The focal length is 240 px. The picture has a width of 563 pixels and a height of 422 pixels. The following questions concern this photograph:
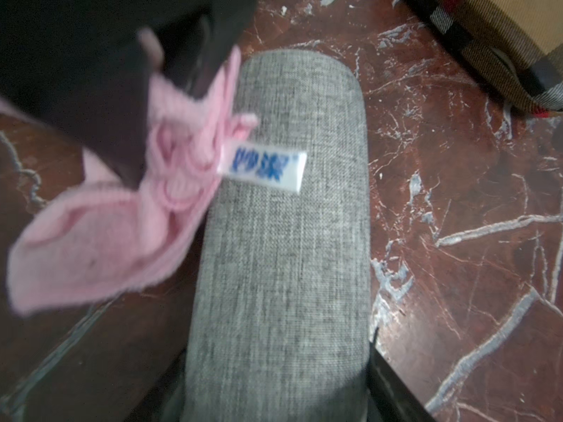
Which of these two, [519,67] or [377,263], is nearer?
[377,263]

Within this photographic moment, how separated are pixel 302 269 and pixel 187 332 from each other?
0.202 feet

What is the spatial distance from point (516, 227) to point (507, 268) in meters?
0.026

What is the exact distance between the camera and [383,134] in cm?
14.7

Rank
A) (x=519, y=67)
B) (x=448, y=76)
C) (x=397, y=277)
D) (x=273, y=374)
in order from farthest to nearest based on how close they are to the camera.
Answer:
(x=448, y=76), (x=519, y=67), (x=397, y=277), (x=273, y=374)

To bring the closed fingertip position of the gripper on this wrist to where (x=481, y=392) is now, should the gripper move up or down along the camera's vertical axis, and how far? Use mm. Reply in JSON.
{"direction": "down", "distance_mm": 31}

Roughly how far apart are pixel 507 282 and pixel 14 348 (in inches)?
9.12

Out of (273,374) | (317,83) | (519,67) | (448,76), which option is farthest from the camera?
(448,76)

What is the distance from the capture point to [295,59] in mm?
94

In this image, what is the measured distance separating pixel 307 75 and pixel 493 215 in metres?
0.137

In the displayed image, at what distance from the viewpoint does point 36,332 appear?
0.092 meters

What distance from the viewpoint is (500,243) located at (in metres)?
0.139

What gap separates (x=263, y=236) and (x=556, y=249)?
0.182m

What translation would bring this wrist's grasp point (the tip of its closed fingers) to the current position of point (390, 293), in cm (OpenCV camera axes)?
(5.6, -1.1, 2.4)

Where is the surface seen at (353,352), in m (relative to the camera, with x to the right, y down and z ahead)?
(0.022, 0.041, 0.075)

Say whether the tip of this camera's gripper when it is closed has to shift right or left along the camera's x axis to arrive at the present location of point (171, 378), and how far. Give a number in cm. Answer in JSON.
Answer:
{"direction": "left", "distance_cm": 3.1}

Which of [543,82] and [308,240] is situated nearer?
[308,240]

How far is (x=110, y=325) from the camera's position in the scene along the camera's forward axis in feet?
0.316

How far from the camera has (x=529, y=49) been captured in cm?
14.2

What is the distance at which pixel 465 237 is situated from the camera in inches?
5.37

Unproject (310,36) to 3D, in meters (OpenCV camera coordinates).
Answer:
(0.020, -0.110, 0.160)

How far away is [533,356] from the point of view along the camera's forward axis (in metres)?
0.124

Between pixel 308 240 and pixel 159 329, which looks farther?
pixel 159 329

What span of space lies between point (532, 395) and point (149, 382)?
17.7 centimetres

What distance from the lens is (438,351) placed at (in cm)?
11.6

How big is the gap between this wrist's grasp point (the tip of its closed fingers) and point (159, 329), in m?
0.050

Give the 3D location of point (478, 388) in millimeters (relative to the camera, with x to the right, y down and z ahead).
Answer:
(93, 79, 115)
